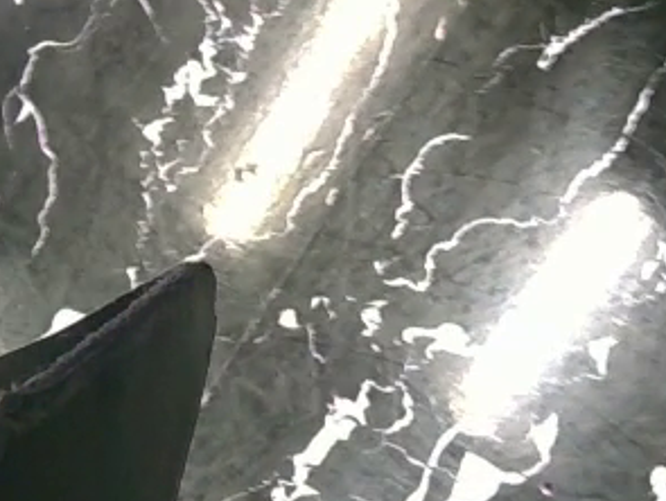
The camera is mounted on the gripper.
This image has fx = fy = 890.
Give me the depth of the bare marbled table near <488, 25>. Answer in millimeters. 244
Determine whether the spot at pixel <235, 319> is located at a distance greater than 200 mm from the camera. True or false? True
The spot at pixel <608, 188> or the spot at pixel <1, 436>, which one's closer? spot at pixel <1, 436>
Figure out whether the spot at pixel <488, 188> or the spot at pixel <353, 427> is nearer the camera. spot at pixel <488, 188>
